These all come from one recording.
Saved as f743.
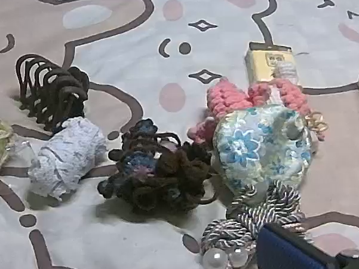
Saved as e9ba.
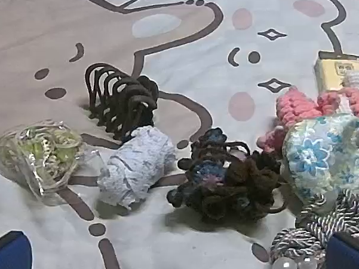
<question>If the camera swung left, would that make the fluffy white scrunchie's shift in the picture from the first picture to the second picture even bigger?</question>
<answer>Yes.</answer>
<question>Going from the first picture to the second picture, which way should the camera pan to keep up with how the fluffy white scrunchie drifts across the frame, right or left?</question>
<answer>Right.</answer>
